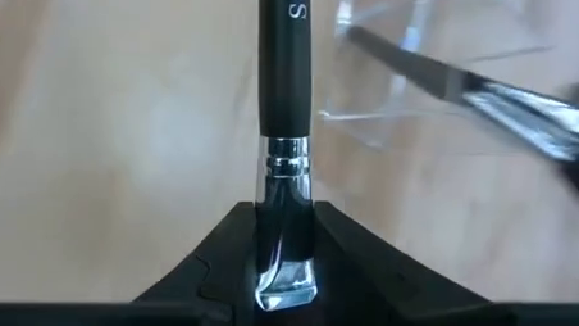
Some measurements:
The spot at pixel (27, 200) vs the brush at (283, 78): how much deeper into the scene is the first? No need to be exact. About 5 cm.
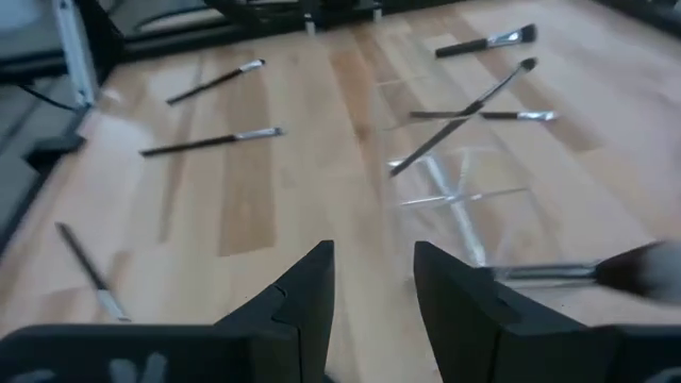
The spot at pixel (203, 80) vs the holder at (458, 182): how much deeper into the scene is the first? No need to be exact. About 17 cm.
